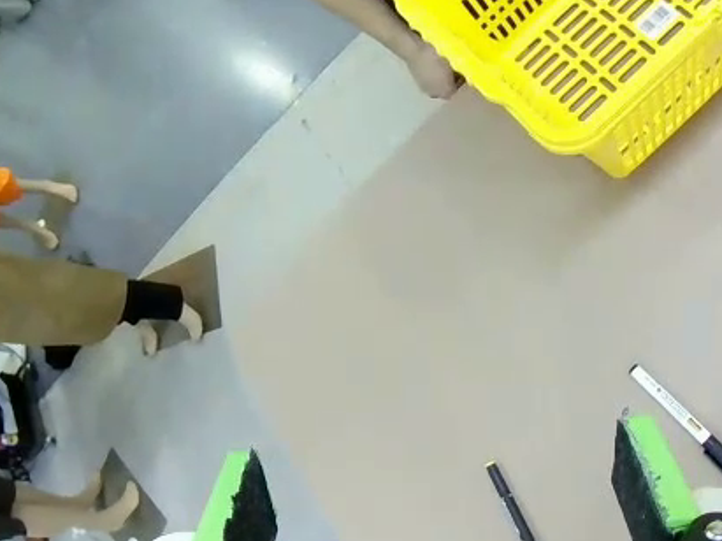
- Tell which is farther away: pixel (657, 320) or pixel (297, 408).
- pixel (297, 408)
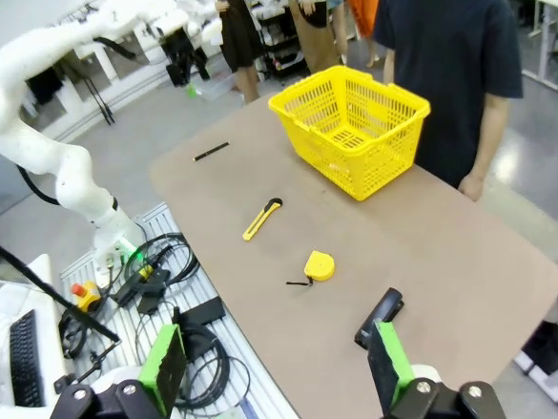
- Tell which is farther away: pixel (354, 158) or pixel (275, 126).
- pixel (275, 126)
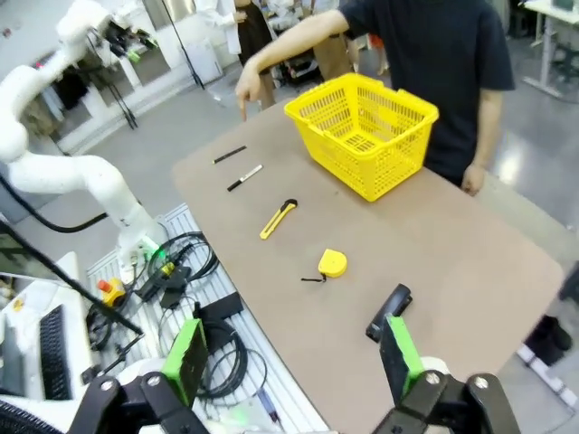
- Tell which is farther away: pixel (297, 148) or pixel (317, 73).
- pixel (317, 73)
